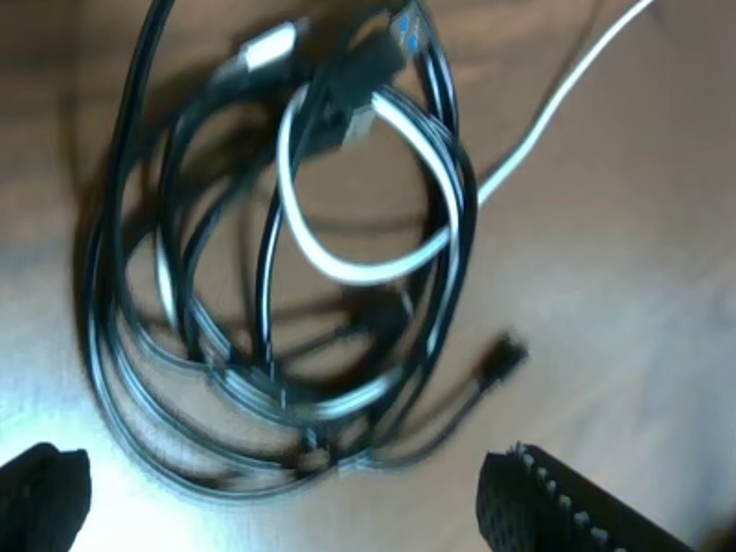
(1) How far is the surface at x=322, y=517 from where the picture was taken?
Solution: About 0.213 m from the camera.
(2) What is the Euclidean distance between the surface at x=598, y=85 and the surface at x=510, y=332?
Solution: About 0.124 m, straight-line.
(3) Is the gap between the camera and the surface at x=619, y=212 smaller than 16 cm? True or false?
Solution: False.
